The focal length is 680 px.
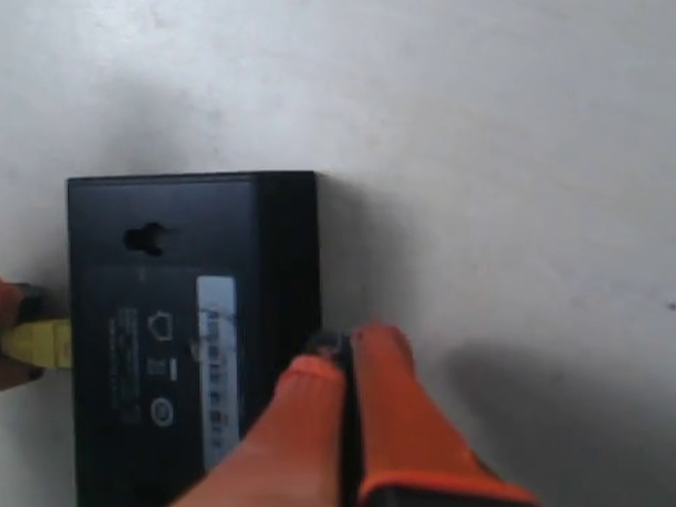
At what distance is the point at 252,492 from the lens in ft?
0.235

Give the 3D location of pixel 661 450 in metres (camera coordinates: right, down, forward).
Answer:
(0.058, 0.035, 0.126)

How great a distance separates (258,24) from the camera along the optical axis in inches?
6.20

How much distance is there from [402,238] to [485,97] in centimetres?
3.5

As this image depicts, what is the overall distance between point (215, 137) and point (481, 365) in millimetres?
82

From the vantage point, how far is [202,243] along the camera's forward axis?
12.8cm

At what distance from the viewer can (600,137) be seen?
0.125 m

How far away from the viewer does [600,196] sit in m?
0.126

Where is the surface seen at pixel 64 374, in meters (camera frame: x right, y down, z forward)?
(-0.076, 0.033, 0.197)

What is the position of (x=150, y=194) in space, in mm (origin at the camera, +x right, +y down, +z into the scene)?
(-36, -11, 132)

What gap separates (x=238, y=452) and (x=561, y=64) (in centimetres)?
9.1

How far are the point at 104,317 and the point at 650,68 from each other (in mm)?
113

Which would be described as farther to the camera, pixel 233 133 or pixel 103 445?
pixel 233 133

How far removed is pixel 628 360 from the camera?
5.04 inches

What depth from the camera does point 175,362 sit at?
133 millimetres

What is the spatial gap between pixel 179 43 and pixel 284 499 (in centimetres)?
12.9

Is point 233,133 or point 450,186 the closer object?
point 450,186

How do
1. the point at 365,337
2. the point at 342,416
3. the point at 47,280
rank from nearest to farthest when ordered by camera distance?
the point at 342,416
the point at 365,337
the point at 47,280

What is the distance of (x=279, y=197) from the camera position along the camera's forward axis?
0.132m

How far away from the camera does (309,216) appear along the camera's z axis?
147mm

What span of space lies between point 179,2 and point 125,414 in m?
0.099

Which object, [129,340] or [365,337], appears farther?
[129,340]

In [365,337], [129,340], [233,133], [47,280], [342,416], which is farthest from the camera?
[47,280]
